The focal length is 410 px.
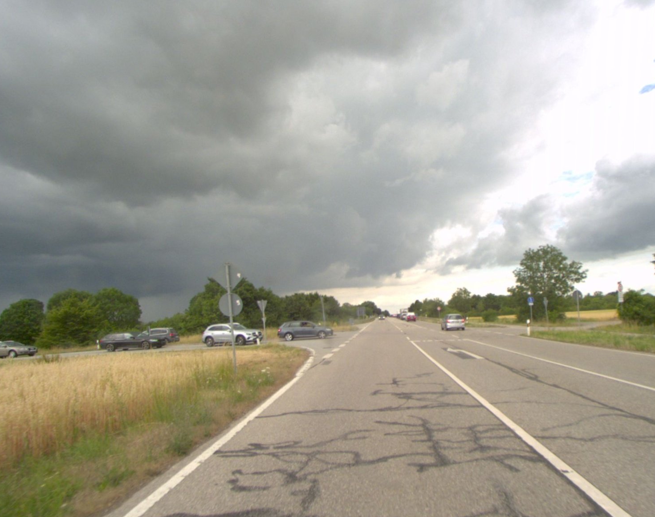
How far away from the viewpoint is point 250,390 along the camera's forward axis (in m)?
8.39

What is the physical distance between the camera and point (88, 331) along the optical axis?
51554 millimetres

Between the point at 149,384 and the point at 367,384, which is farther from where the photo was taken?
the point at 367,384

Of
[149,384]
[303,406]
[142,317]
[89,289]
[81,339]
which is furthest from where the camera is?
[89,289]

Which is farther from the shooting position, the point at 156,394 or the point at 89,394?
the point at 156,394

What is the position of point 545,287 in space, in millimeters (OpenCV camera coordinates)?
(23343, 2966, 40730)

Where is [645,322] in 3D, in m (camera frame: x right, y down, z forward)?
(22.55, 4.37, 25.84)

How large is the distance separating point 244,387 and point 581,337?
1562 cm

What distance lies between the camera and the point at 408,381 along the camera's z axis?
919 centimetres

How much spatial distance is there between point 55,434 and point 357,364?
9.24m

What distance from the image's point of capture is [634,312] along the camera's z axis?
26748 millimetres

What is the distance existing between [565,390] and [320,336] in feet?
78.2

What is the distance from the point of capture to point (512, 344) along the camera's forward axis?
17.6 metres

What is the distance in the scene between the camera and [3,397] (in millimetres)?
6714

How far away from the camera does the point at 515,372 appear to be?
9.68m

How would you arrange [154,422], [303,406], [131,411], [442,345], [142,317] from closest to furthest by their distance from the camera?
[154,422], [131,411], [303,406], [442,345], [142,317]

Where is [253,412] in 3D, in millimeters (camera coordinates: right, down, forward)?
(-1275, 2719, 6997)

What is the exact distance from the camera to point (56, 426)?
5.42 meters

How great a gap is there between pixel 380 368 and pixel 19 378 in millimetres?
8605

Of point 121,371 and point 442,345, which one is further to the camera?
point 442,345

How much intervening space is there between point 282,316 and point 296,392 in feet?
188

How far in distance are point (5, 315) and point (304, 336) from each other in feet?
241

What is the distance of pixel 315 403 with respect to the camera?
24.8ft
